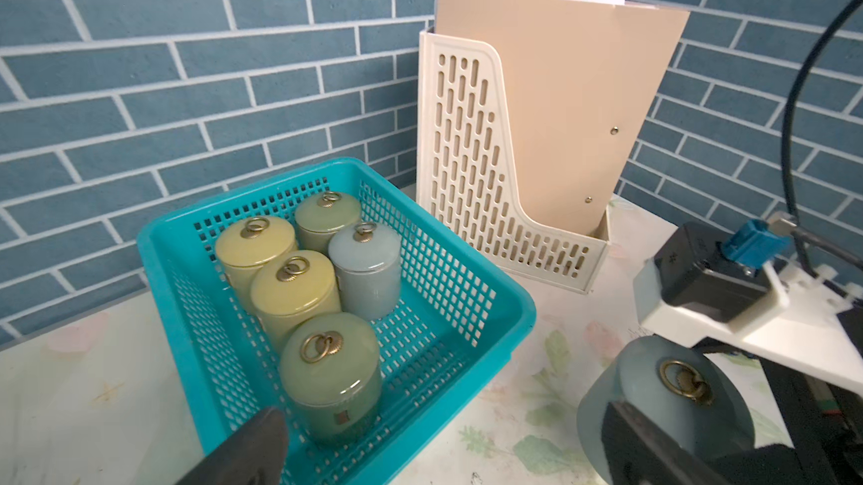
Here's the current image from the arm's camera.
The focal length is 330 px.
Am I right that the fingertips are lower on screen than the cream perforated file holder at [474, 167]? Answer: Yes.
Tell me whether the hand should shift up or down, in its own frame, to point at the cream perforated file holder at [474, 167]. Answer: Down.
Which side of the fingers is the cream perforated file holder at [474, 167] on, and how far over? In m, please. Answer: Right 0.038 m.
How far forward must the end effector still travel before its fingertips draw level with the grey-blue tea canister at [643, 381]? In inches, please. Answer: About 3.5 in.
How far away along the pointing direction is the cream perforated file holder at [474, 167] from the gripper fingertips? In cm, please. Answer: About 33.5 cm.
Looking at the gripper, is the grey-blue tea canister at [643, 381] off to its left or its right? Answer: Right.
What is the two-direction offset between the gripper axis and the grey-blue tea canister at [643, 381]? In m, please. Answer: Right 0.131 m, then down 0.100 m.
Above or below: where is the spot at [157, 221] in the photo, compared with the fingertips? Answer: Above.
